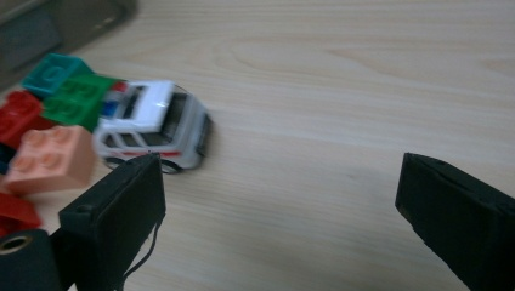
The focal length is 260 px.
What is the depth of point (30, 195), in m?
0.155
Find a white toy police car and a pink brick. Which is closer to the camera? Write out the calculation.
White toy police car: pixel (154, 120), depth ≈ 11.7 cm
Pink brick: pixel (52, 163), depth ≈ 13.9 cm
Compare the depths: 11.7 < 13.9
Answer: white toy police car
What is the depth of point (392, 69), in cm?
15.9
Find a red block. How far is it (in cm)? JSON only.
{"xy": [20, 110], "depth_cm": 16.6}
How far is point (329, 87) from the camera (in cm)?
16.0
